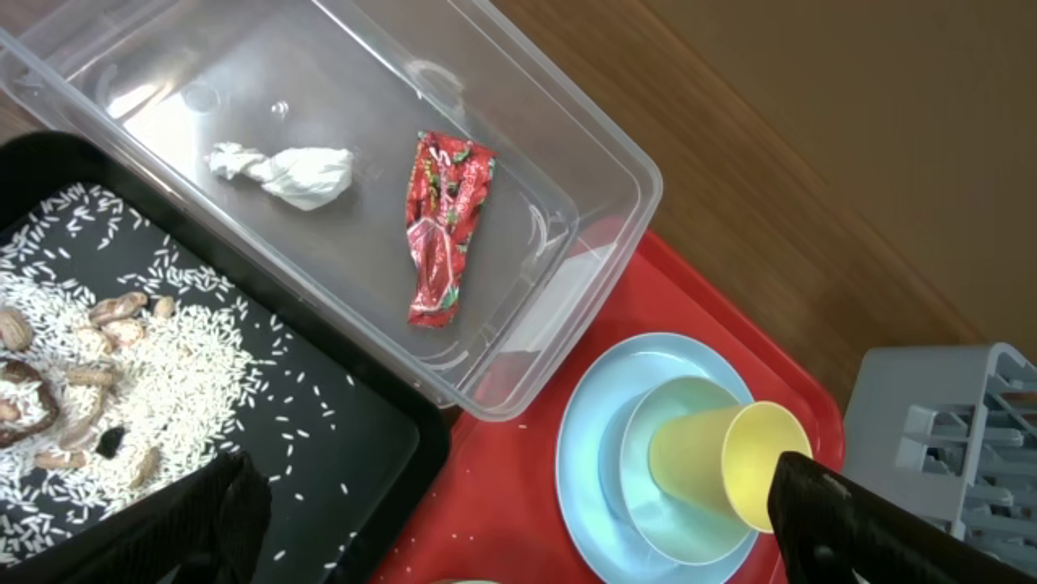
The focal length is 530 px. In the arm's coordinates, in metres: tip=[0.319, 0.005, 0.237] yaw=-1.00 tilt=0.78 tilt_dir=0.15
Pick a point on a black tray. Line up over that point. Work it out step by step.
Black tray: pixel (383, 451)
Going straight down, the gripper lands at: (364, 438)
Error right in the picture: about 0.012 m
Error up in the picture: about -0.008 m
Picture right, in the arm's axes = (cos(yaw), sin(yaw)) = (cos(-1.00), sin(-1.00)) = (0.540, -0.841)
Picture up, in the arm's axes = (-sin(yaw), cos(yaw)) = (0.841, 0.540)
Move = error right * picture right + error up * picture up = 0.012 * (0.540, -0.841) + (-0.008) * (0.841, 0.540) = (0.000, -0.014) m
Goal = tip + move = (0.319, 0.005) + (0.000, -0.014) = (0.319, -0.009) m
Distance to move = sqrt(0.000^2 + (-0.014)^2) = 0.014 m
Already lined up (within 0.02 m)? 0.014 < 0.02, so yes
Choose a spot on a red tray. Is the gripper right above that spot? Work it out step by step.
Red tray: pixel (483, 534)
Going straight down, the gripper lands at: (364, 438)
Error right in the picture: about 0.078 m
Error up in the picture: about -0.058 m
Picture right, in the arm's axes = (cos(yaw), sin(yaw)) = (cos(-1.00), sin(-1.00)) = (0.540, -0.841)
Picture up, in the arm's axes = (-sin(yaw), cos(yaw)) = (0.841, 0.540)
Move = error right * picture right + error up * picture up = 0.078 * (0.540, -0.841) + (-0.058) * (0.841, 0.540) = (-0.007, -0.097) m
Goal = tip + move = (0.319, 0.005) + (-0.007, -0.097) = (0.312, -0.092) m
Distance to move = sqrt((-0.007)^2 + (-0.097)^2) = 0.097 m
Lined up (within 0.02 m)? 0.097 >= 0.02, so no
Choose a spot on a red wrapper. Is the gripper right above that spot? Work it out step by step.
Red wrapper: pixel (451, 176)
Going straight down, the gripper lands at: (364, 438)
Error right in the picture: about 0.042 m
Error up in the picture: about 0.173 m
Picture right, in the arm's axes = (cos(yaw), sin(yaw)) = (cos(-1.00), sin(-1.00)) = (0.540, -0.841)
Picture up, in the arm's axes = (-sin(yaw), cos(yaw)) = (0.841, 0.540)
Move = error right * picture right + error up * picture up = 0.042 * (0.540, -0.841) + 0.173 * (0.841, 0.540) = (0.168, 0.058) m
Goal = tip + move = (0.319, 0.005) + (0.168, 0.058) = (0.487, 0.063) m
Distance to move = sqrt(0.168^2 + 0.058^2) = 0.178 m
Lined up (within 0.02 m)? 0.178 >= 0.02, so no
